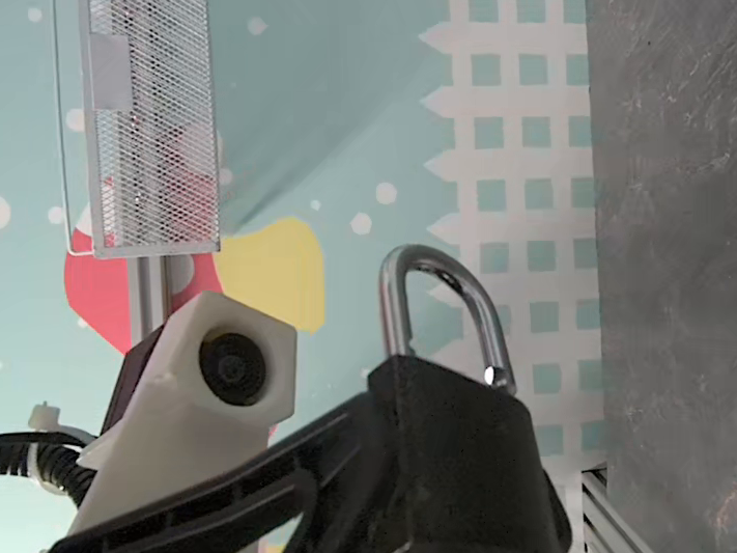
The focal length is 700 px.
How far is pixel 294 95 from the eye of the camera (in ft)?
2.314

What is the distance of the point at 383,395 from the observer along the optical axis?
0.106m

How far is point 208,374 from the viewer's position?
0.194 m

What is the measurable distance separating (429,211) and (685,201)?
0.317 meters

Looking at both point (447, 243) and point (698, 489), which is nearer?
point (698, 489)

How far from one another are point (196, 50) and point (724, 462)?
0.468m

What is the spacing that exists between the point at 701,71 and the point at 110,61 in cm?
41.5

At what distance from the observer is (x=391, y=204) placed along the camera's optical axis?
70.7 centimetres

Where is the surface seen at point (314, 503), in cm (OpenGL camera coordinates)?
(-0.6, -3.0, -10.2)

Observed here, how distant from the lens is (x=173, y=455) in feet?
0.617

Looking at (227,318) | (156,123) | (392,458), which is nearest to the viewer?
(392,458)

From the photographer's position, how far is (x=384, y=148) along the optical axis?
70.5 centimetres

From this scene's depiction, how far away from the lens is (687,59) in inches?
16.13

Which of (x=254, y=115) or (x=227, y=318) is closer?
(x=227, y=318)

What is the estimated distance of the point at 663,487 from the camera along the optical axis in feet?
1.614

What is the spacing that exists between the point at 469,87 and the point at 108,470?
58.8cm

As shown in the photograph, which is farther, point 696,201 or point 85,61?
point 85,61

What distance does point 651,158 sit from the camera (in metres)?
0.478

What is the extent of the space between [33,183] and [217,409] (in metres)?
0.600

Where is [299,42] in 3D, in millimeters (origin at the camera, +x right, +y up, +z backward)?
(-61, 215, -704)

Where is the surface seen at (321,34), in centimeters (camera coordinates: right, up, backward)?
(-3.9, 22.3, -70.3)

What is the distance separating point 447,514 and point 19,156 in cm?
71.2

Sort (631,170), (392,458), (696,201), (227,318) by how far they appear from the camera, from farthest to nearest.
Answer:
(631,170)
(696,201)
(227,318)
(392,458)
